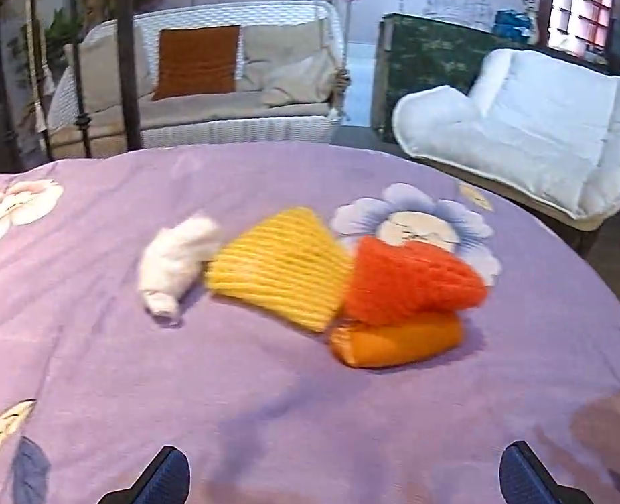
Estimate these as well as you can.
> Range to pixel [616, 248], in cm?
137.5cm
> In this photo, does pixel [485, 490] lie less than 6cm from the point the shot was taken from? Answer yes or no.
No
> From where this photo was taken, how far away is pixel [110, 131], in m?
1.288m
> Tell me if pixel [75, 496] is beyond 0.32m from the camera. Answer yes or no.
No
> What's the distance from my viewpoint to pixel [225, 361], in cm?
21.8cm
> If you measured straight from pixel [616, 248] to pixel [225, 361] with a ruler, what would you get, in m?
1.752m
